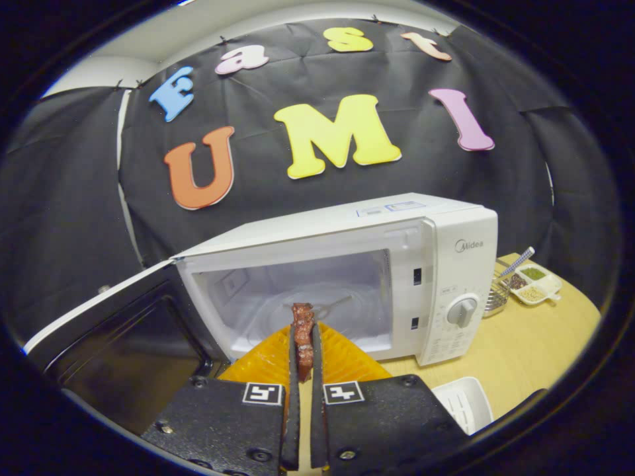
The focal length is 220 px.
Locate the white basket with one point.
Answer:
(462, 402)

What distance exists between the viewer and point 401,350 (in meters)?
0.26

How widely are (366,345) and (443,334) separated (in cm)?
13.0

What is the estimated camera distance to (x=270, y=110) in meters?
0.61

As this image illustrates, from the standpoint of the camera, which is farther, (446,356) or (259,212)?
(259,212)

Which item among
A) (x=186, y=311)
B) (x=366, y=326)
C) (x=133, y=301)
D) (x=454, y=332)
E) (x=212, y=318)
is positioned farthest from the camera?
(x=366, y=326)

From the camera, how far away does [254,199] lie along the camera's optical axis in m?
0.66

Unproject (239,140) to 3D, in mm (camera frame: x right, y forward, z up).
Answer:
(-257, 622, 383)

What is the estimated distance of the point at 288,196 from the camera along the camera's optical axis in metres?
0.66

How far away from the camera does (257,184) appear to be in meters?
0.65

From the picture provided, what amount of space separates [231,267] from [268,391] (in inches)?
8.76

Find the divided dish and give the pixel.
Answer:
(534, 282)

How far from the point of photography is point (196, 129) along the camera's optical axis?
0.60 meters

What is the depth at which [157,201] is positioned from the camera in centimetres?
64.8

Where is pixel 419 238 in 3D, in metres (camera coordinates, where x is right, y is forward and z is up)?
(0.108, 0.208, 0.000)

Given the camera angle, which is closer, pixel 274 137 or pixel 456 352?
pixel 456 352

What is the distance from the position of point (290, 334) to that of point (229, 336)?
0.26m

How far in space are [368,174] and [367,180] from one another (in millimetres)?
24

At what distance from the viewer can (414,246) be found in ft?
0.69
